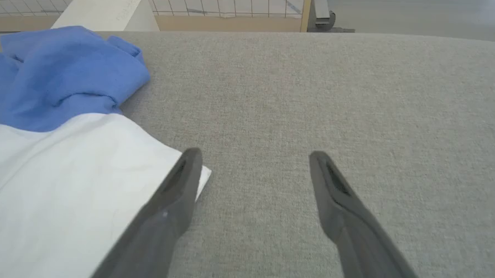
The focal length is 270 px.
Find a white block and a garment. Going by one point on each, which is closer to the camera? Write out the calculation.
White block: at (99, 11), depth: about 75.7 cm
Garment: at (79, 167), depth: about 16.9 cm
Depths: 16.9 < 75.7
Answer: garment
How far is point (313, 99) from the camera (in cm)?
25.6
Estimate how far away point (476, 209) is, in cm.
19.4
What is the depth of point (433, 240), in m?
0.182
